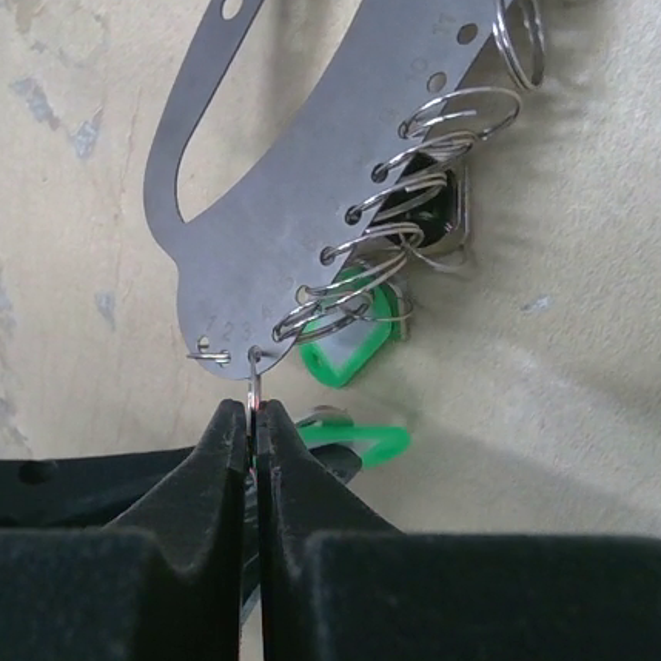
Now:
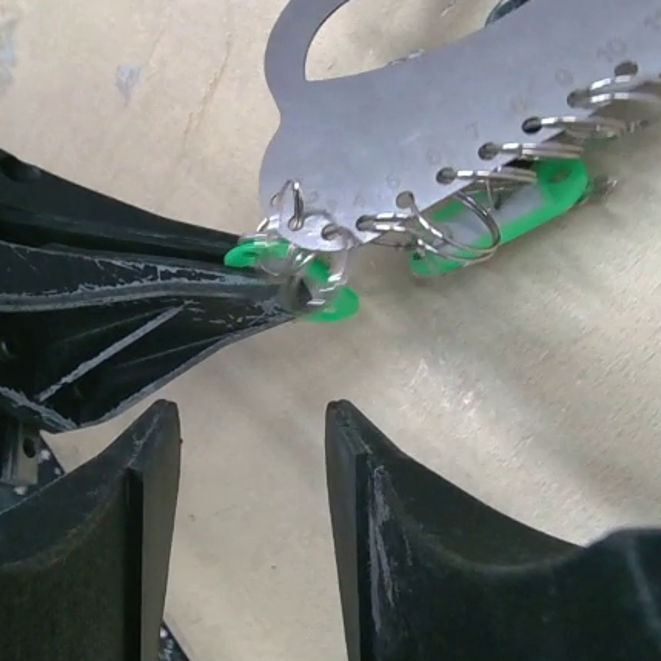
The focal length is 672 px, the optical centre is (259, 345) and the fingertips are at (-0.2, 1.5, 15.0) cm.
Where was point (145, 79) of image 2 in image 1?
[121, 301]
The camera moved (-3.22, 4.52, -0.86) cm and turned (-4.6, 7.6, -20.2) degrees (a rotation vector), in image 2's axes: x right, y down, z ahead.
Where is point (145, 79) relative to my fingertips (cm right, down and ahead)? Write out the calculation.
Same point in image 1: (121, 301)
Lens distortion: small
With the camera's turn undone = (121, 301) rotated by (4.6, -7.6, 20.2) degrees = (60, 182)
Parallax in y = 182 - 79 = 103 px
Pixels from centre = 182 - 345 = -163 px
Depth = (focal length * move down - pixels from centre * move ahead) / parallax = (672 * 4.52 - (-163) * (-0.86)) / 103 = (3037.44 - 140.18) / 103 = 2897.26 / 103 = 28.1 cm
Right of the camera = (x - centre x) * depth / focal length = (145 - 259) * 28.1 / 672 = -4.8 cm
Down from the camera = (y - centre y) * depth / focal length = (79 - 345) * 28.1 / 672 = -11.1 cm
From the fingertips = (right, down, depth) - fingertips = (-4.8, -11.1, 28.1) - (-0.2, 1.5, 15.0) = (-4.6, -12.6, 13.1) cm
Between the fingers? no
